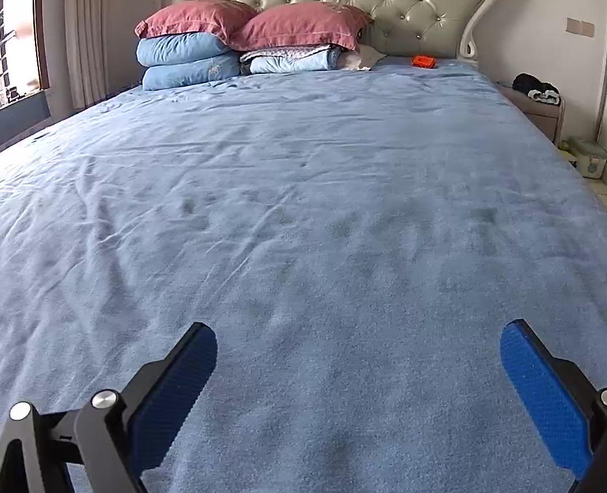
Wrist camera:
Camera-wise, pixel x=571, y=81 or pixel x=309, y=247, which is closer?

pixel x=309, y=247

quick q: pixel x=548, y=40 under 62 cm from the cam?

Nope

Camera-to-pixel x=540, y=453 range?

13.0 cm, roughly.

